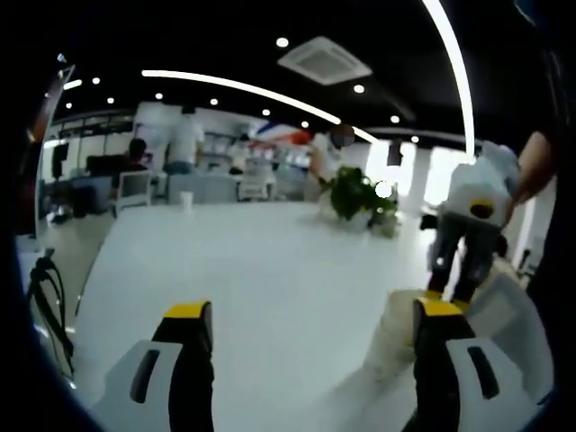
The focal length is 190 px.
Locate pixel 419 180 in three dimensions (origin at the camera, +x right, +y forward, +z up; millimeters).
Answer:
(3005, 4463, 1109)

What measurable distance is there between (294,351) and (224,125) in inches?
210.58

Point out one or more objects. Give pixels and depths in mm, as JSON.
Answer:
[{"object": "potted green plant", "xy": [360, 200], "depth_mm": 865}, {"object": "wide white table", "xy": [261, 270], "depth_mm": 450}]

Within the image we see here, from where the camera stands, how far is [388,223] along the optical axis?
0.903 metres

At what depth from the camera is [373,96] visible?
123.67 inches

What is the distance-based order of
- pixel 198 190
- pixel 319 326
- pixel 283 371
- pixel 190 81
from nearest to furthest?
pixel 283 371 < pixel 319 326 < pixel 198 190 < pixel 190 81

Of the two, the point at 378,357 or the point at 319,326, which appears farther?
the point at 319,326

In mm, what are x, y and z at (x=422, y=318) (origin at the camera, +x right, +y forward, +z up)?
(60, 78, -50)

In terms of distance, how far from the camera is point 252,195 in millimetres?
2965

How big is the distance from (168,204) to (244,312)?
0.917 metres

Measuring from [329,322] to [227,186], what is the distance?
107.4cm

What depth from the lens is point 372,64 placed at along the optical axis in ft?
6.794

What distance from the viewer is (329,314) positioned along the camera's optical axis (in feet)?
1.087

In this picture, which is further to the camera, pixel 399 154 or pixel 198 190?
pixel 399 154

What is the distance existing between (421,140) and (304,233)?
529.3 centimetres

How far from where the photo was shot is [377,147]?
17.130 ft

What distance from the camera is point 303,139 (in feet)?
18.548

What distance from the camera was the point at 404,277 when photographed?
0.509m
